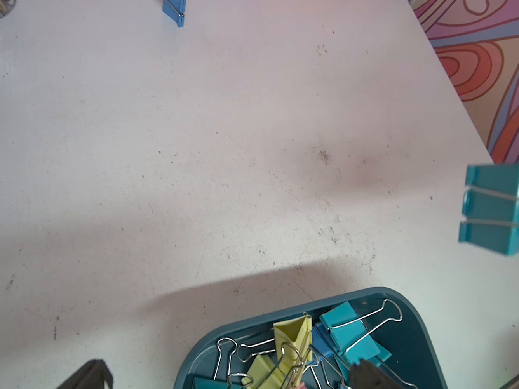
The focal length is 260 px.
Which way to the tray at (402,337) from the tool tip, left or right?
Answer:
Right
Find the gripper-frame vertical offset from the pointing axis to the blue clip at (501,198).
Answer:
Up 0.029 m
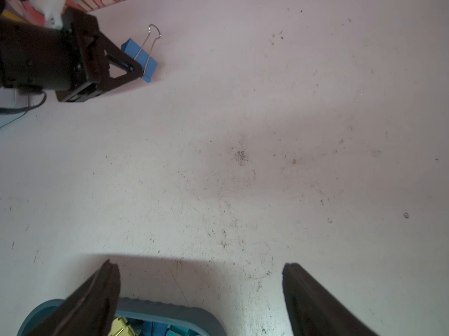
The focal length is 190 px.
Which way to the blue binder clip from the tool tip, left or right?
Answer:
Left
Find the gripper-frame vertical offset from the pointing axis to the blue binder clip.
Answer:
Up 0.110 m
